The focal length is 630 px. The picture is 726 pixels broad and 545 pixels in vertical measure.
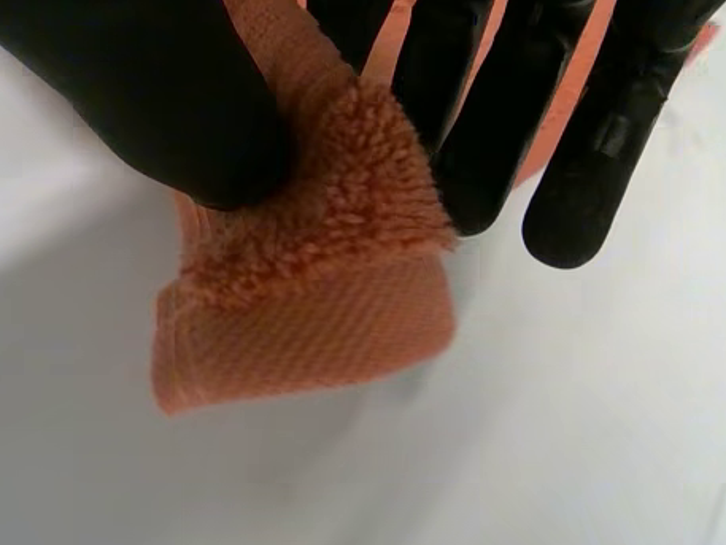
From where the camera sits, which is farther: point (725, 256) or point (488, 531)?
point (725, 256)

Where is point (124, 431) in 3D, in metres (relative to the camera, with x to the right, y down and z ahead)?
(-0.054, 0.036, 0.144)

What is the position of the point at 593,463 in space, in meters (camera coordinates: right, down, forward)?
(0.073, 0.060, 0.199)

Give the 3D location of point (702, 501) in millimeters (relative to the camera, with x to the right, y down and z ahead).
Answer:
(117, 79, 215)

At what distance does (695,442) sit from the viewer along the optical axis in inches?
8.81

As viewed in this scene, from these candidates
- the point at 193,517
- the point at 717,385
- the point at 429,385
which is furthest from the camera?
the point at 717,385

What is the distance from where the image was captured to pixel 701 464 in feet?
0.725

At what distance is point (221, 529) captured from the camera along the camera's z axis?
144mm

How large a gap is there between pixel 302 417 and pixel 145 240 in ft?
0.201

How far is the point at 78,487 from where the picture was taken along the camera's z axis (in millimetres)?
135

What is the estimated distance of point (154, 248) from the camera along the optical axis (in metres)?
0.164

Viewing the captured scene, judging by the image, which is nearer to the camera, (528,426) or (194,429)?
(194,429)

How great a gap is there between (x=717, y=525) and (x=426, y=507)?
0.116 m

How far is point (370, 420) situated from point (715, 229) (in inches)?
8.16

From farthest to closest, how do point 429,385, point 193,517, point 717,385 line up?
point 717,385 > point 429,385 > point 193,517

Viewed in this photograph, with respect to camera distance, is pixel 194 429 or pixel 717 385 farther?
pixel 717 385

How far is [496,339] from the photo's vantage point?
20.1 cm

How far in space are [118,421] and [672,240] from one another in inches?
9.07

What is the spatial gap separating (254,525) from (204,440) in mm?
23

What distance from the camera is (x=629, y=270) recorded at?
0.805ft

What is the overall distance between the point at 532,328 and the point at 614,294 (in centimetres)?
4.7

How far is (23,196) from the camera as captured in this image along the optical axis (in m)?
0.153

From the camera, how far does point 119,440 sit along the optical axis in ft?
0.467
